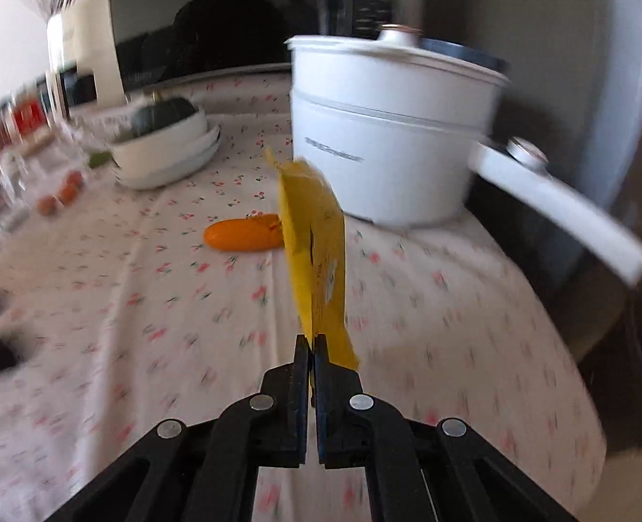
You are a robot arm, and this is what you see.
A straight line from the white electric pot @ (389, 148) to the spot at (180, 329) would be 22.7 cm long.
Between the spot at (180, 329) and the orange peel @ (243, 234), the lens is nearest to the spot at (180, 329).
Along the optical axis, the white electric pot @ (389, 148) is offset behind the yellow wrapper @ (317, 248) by 11.8 cm.
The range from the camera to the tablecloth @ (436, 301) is 23.0 cm.
